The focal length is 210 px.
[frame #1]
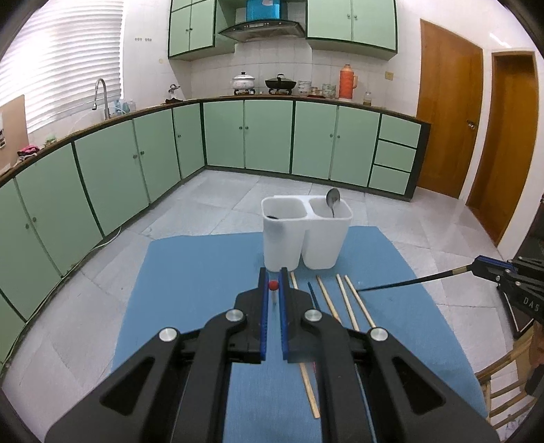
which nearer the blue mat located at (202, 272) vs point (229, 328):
Point (229, 328).
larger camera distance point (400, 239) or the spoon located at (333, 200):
Point (400, 239).
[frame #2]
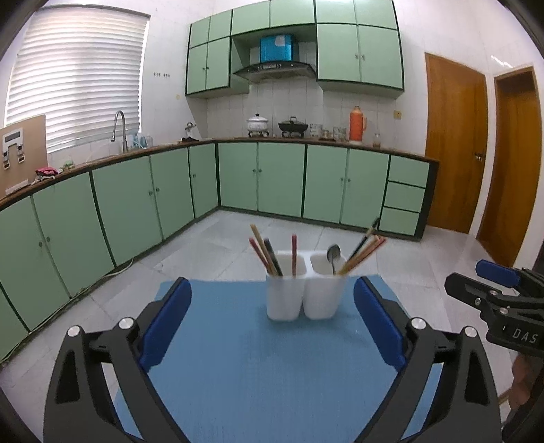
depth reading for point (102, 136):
126.5 cm.
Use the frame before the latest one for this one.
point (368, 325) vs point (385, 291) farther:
Point (385, 291).
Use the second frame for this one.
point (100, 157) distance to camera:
129.1 cm.
